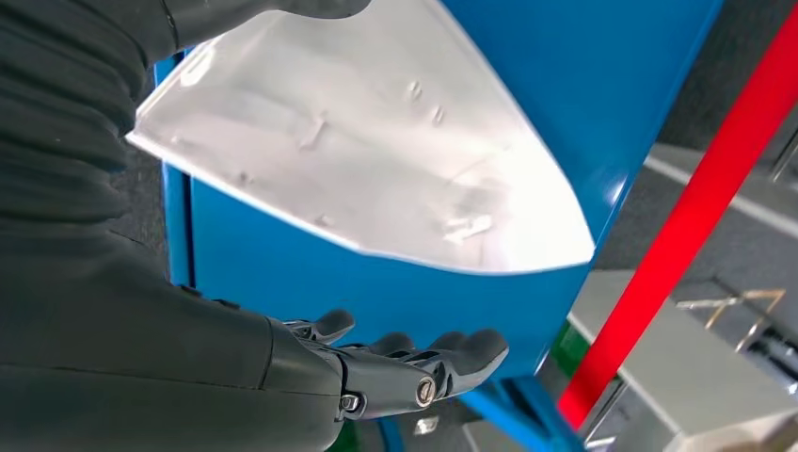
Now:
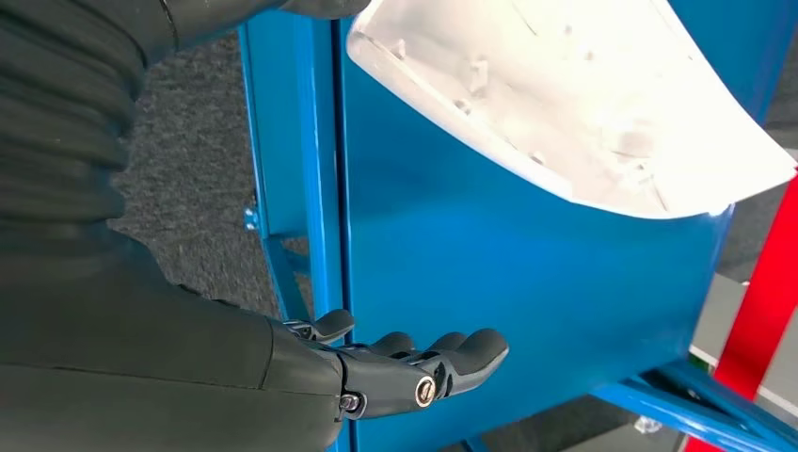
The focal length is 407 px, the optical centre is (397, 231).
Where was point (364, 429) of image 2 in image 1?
hidden
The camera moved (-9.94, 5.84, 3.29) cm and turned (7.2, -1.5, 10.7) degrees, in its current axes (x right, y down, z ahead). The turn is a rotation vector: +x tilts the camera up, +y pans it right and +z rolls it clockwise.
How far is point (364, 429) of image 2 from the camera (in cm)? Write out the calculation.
In image 1: hidden, so can't triangulate
Depth by eye: about 32.0 cm
